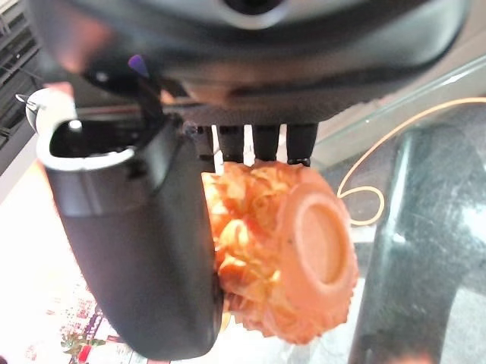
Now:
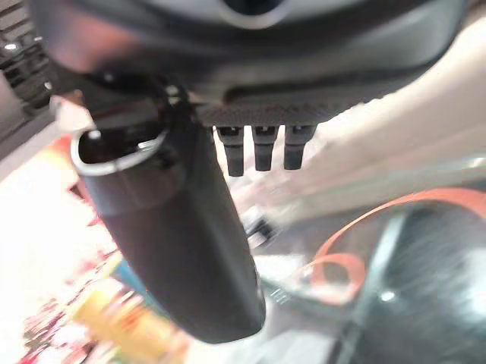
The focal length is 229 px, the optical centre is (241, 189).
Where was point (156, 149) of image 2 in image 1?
moved
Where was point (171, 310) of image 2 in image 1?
on the gripper
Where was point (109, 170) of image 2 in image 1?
moved
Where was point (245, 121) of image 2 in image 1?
on the gripper
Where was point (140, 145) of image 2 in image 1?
moved
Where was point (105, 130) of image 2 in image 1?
on the gripper
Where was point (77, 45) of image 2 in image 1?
on the gripper
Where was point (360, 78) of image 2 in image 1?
on the gripper
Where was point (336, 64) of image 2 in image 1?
on the gripper
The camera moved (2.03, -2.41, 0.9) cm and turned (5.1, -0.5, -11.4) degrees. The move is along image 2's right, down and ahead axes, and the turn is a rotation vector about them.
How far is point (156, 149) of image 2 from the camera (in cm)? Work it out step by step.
In image 1: it moved, so can't triangulate
Estimated depth ≈ 5.4 cm
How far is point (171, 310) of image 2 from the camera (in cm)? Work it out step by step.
In image 1: it moves with the camera, so can't triangulate
Estimated depth ≈ 8.8 cm
